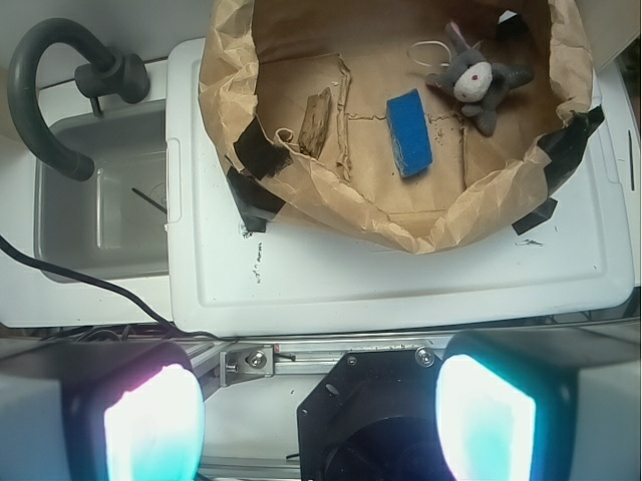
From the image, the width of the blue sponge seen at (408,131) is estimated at 3.0 centimetres.
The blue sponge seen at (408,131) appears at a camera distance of 27.1 centimetres.
